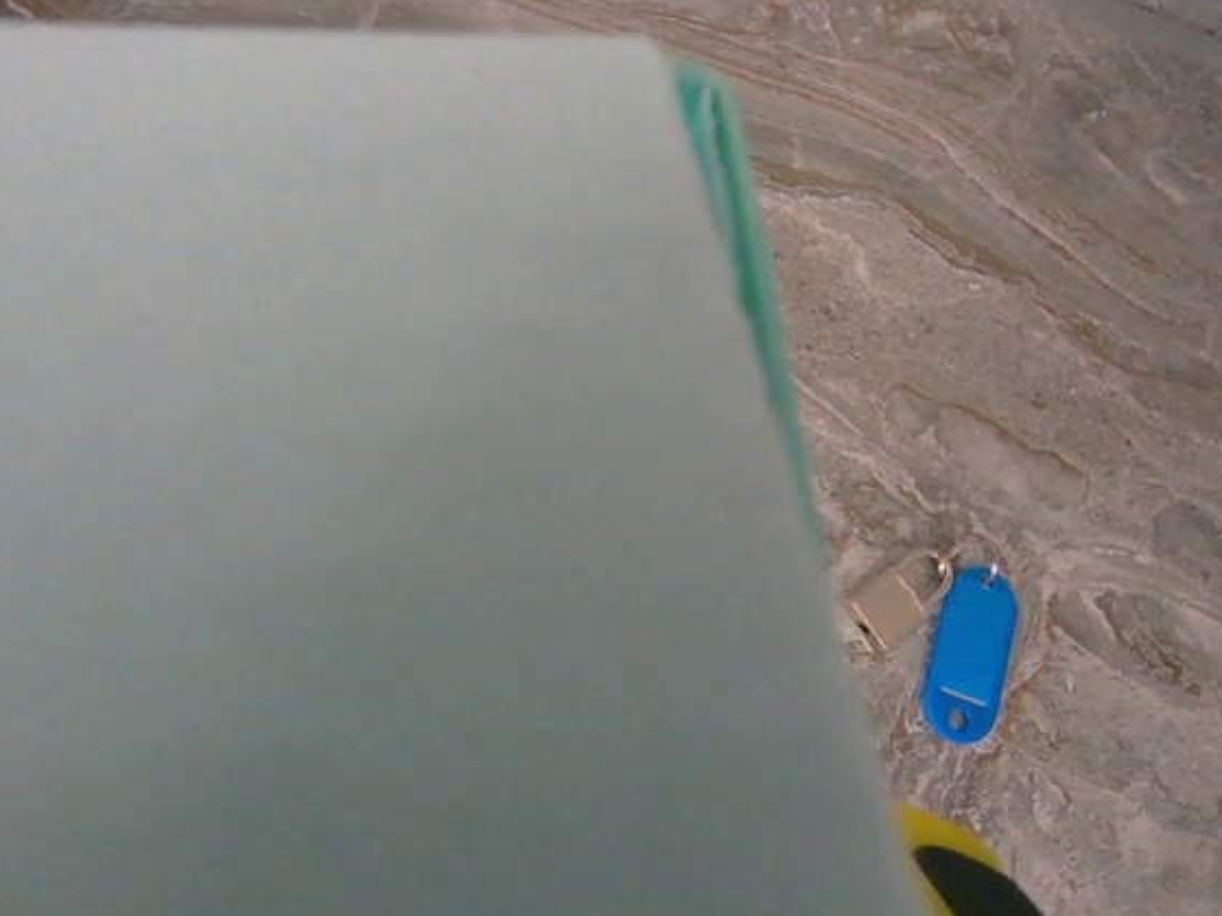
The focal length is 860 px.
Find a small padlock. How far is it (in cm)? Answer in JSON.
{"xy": [897, 600], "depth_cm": 23.6}
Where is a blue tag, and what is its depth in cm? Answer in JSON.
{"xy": [969, 663], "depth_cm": 23.3}
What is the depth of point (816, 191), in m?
0.268
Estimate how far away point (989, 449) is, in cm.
25.6
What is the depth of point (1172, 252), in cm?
29.3
